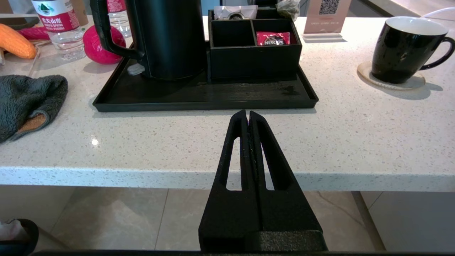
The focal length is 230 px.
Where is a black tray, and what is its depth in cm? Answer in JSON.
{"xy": [199, 97], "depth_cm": 38.9}
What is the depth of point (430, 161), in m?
0.294
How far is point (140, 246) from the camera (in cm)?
105.2
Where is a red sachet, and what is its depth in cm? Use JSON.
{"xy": [273, 37], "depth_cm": 45.1}
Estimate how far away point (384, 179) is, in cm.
28.8
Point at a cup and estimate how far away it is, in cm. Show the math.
Position in the image: (403, 49)
Endpoints: (408, 78), (420, 18)
Apparent span = √((420 − 408)² + (78 − 18)²) = 61 px
Actual span ≈ 10.3 cm
Distance from the camera = focal length × actual span / apparent span = 230 × 10.3 / 61 = 38.8 cm
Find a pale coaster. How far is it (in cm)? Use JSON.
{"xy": [415, 84], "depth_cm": 40.9}
